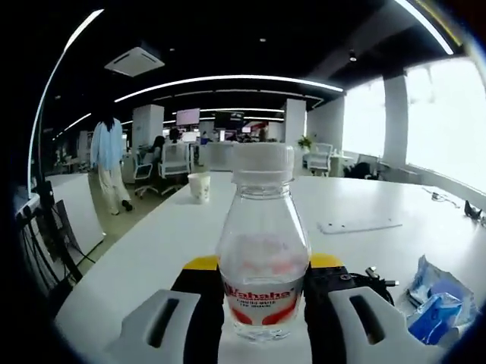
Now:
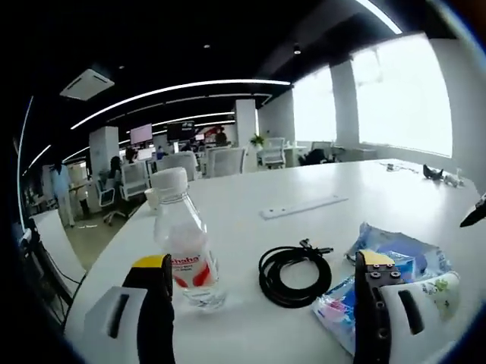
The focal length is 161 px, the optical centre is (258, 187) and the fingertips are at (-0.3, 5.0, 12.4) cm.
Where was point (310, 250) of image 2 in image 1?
[377, 281]
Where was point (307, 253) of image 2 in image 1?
[372, 284]
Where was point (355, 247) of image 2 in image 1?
[415, 283]
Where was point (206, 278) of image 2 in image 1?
[284, 316]
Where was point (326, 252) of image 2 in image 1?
[390, 285]
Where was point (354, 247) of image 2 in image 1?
[414, 283]
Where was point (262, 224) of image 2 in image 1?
[321, 238]
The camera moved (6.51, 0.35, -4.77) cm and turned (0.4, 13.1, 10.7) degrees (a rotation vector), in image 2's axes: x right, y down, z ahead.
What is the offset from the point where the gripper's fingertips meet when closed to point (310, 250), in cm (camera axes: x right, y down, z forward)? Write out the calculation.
Match in image 1: (377, 281)
Lens distortion: too large to triangulate
Depth ~ 24.1 cm
Right of the camera ~ 8.6 cm
Down from the camera ~ 10.4 cm
Offset = (right, down, depth) - fingertips = (8.6, 10.4, 24.1) - (-0.3, 5.0, 12.4) = (8.9, 5.4, 11.7) cm
Between the fingers? no
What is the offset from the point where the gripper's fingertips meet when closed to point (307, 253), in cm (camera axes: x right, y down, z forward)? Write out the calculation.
Match in image 1: (372, 284)
Lens distortion: too large to triangulate
Depth ~ 24.1 cm
Right of the camera ~ 8.1 cm
Down from the camera ~ 11.0 cm
Offset = (right, down, depth) - fingertips = (8.1, 11.0, 24.1) - (-0.3, 5.0, 12.4) = (8.4, 6.0, 11.7) cm
Between the fingers? no
